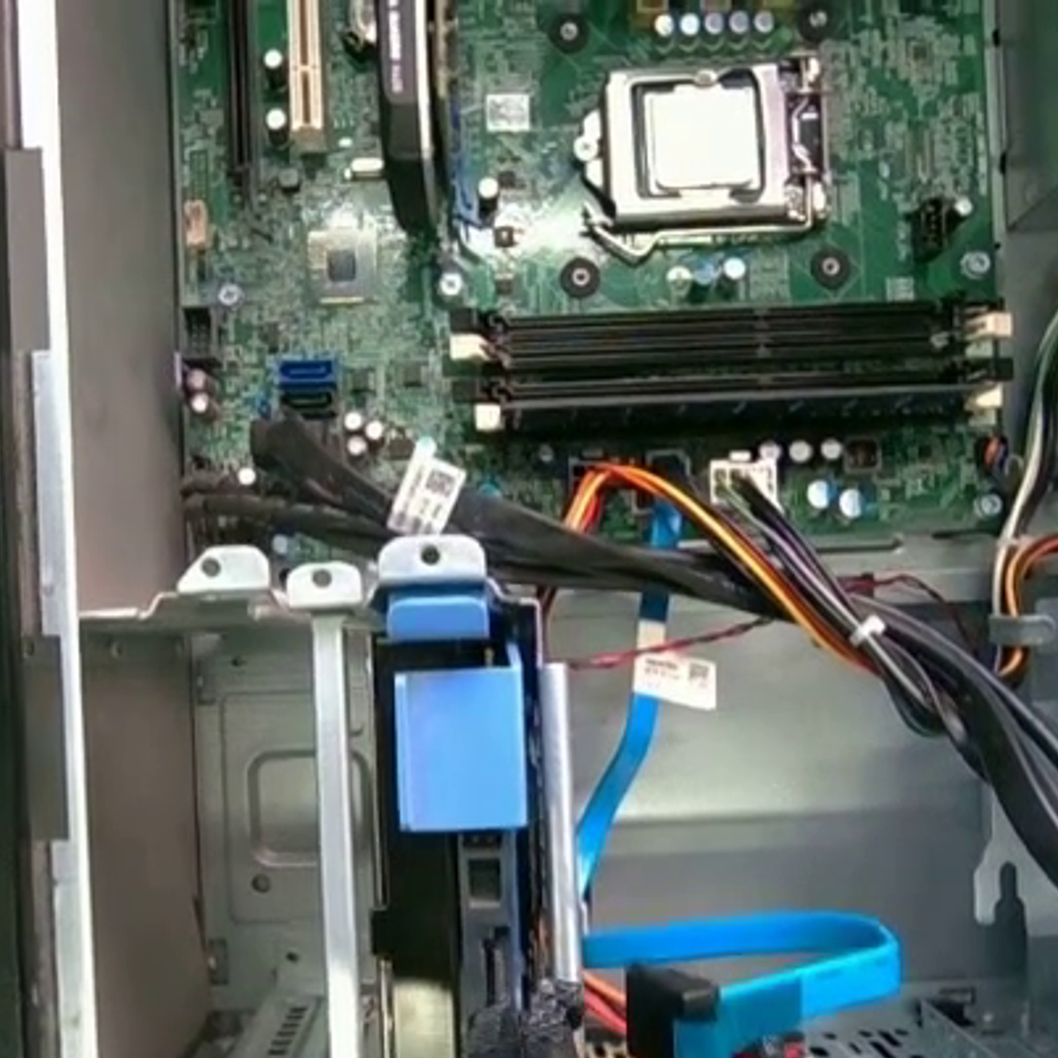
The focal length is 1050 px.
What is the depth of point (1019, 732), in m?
0.23
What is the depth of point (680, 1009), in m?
0.14
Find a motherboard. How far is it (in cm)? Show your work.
Location: (548, 238)
Endpoints: (182, 271), (996, 271)
Size in pixels = 996 - 182 = 814 px
Actual size: about 24.1 cm
Depth = focal length * actual size / size in pixels = 1050 * 24.1 / 814 = 31.1 cm
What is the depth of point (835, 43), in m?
0.31
